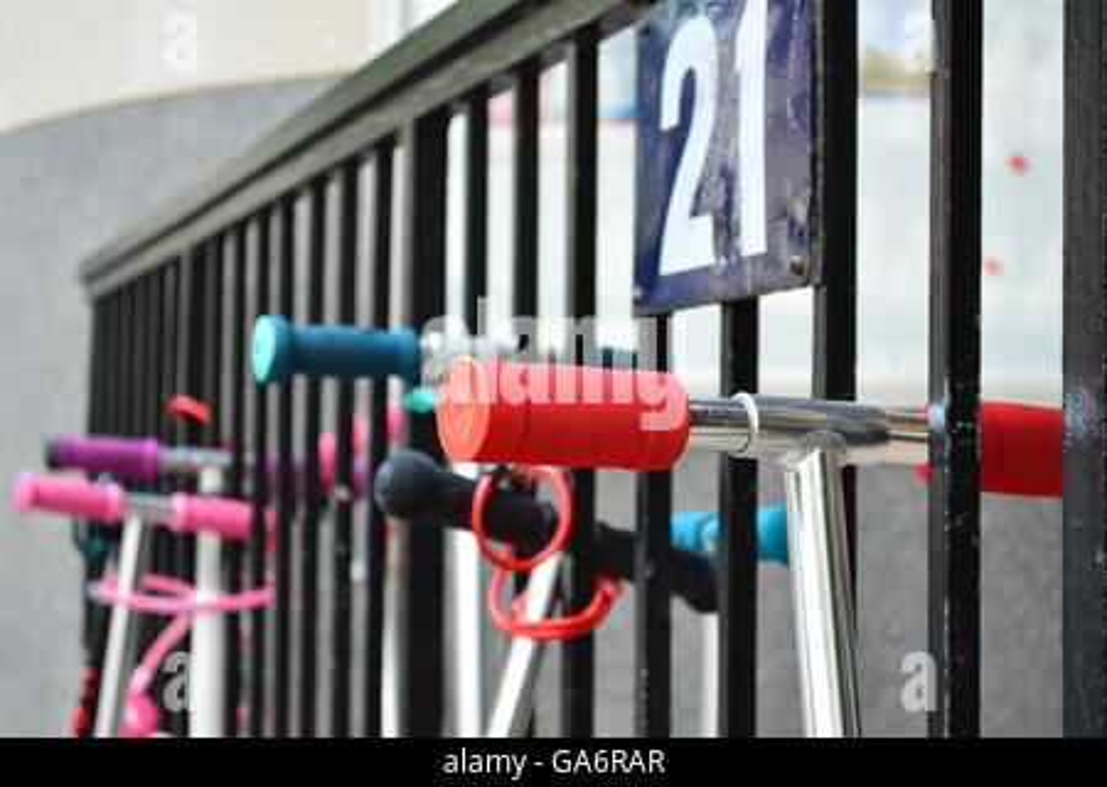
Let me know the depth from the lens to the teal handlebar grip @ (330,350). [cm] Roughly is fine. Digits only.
121
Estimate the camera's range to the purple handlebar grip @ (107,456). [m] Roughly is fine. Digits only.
1.81
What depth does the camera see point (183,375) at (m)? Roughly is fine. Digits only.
2.01
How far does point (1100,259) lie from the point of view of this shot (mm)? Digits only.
830
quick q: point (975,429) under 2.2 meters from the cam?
Yes
